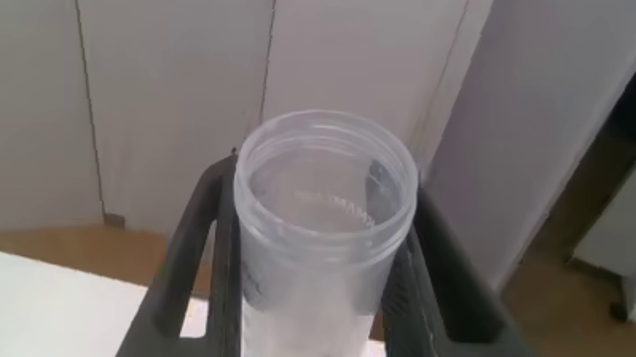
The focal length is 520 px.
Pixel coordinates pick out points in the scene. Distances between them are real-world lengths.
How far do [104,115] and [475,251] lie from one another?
86.5 centimetres

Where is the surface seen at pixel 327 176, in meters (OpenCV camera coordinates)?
(0.002, 0.000, 0.123)

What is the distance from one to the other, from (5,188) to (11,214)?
8.7cm

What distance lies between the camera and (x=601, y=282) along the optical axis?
148.0 cm

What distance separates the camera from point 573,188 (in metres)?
1.784

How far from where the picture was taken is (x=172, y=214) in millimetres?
1314

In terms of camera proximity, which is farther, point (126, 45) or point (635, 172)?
point (635, 172)

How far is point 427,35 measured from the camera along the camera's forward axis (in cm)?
72.9

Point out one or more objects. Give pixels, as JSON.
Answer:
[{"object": "clear test tube", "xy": [325, 227]}]

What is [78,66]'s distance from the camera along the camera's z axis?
106.4 cm

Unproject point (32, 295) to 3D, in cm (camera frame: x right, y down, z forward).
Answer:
(-20.4, 8.4, 34.8)

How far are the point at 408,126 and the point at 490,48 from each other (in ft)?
0.806

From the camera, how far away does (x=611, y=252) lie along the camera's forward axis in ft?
4.667

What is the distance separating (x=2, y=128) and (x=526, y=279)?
137.4 centimetres

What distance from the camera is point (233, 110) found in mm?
1129

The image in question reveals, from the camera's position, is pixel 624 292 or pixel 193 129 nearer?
pixel 193 129

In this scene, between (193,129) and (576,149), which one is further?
(193,129)

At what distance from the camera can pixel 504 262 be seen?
1068 mm
